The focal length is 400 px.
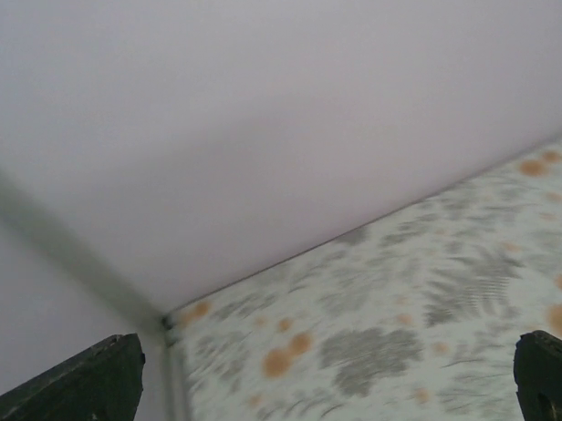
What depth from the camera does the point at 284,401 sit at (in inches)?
19.21

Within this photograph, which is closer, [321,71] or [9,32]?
[9,32]

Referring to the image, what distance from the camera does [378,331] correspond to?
50.6 centimetres

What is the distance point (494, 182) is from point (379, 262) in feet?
0.767

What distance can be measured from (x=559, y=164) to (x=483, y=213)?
15.8cm

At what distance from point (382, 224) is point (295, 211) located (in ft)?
0.487

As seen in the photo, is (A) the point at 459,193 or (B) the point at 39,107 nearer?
(B) the point at 39,107

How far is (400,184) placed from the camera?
601 millimetres

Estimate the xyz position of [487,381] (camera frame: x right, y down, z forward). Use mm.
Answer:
(235, 195, 425)

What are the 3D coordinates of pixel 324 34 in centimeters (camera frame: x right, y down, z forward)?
(4.6, -18.6, 41.4)

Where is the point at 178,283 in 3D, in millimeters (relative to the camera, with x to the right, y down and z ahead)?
(-154, 112, 616)

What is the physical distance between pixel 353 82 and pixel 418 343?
1.085ft

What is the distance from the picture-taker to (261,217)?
56.9 cm

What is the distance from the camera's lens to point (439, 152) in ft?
1.893

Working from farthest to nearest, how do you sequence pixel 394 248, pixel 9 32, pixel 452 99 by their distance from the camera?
pixel 394 248, pixel 452 99, pixel 9 32

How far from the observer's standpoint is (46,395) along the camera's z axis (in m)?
0.069

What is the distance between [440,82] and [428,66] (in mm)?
33

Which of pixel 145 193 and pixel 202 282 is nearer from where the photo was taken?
pixel 145 193

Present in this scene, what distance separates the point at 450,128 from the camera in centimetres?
55.1

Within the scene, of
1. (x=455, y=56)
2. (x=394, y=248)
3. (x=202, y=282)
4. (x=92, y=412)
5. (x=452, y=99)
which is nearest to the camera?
(x=92, y=412)

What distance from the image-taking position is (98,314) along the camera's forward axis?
0.525m

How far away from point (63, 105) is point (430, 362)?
1.600 ft

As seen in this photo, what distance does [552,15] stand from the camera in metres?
0.468
